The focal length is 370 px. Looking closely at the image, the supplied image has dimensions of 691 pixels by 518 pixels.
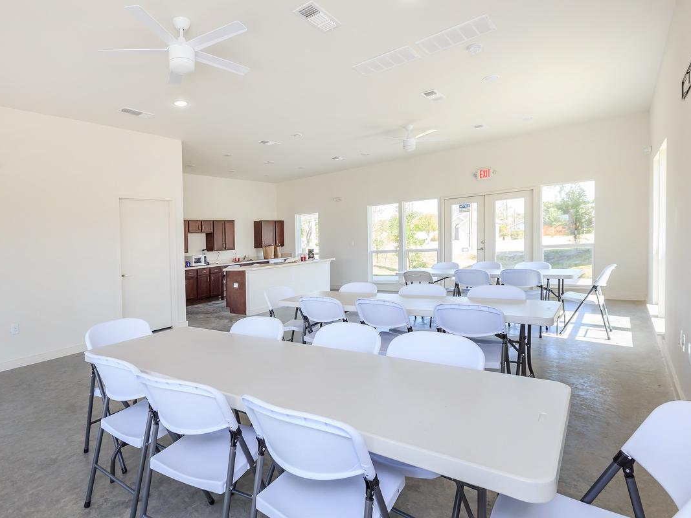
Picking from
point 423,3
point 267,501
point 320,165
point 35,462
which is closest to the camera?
point 267,501

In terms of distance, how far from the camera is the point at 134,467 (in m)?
2.34

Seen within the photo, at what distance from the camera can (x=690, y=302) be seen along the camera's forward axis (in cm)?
271

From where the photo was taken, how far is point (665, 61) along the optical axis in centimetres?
417

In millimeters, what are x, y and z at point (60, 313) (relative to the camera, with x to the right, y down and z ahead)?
(-3807, 731, 4855)

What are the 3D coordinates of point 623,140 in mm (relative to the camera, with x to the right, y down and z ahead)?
(4921, -2090, 6562)

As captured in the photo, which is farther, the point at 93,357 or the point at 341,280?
the point at 341,280

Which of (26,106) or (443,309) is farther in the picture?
(26,106)

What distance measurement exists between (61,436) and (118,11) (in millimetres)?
3296

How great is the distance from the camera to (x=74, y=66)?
363 cm

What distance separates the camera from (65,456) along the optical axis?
2.49m

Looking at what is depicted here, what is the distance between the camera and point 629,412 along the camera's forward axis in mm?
2859

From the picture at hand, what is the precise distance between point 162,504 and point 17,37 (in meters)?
3.84

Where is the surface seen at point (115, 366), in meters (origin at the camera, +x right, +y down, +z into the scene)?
(-1.12, 0.53, 1.77)

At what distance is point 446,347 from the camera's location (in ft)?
6.45

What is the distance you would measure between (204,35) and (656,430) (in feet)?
11.3

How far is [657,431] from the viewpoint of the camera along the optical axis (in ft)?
3.97

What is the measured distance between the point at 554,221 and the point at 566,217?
0.73ft

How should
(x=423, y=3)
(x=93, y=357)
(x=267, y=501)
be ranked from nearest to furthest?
(x=267, y=501)
(x=93, y=357)
(x=423, y=3)

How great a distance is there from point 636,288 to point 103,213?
8.95 meters

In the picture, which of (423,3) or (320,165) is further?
(320,165)

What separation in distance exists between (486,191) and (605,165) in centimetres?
210

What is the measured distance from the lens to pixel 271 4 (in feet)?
9.51
